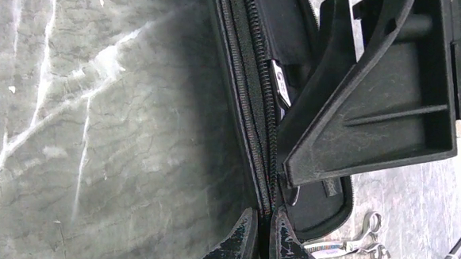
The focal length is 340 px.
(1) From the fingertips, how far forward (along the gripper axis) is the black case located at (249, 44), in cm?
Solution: Roughly 13.3 centimeters.
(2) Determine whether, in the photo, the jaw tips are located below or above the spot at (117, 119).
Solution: The jaw tips appear below the spot at (117, 119) in the photo.
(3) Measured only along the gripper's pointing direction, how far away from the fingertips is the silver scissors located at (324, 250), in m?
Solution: It's 0.060 meters.
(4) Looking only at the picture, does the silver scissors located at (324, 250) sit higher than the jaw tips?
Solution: No.
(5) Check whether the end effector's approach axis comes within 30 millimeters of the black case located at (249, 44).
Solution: Yes.
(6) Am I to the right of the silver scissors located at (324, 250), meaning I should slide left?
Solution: No.
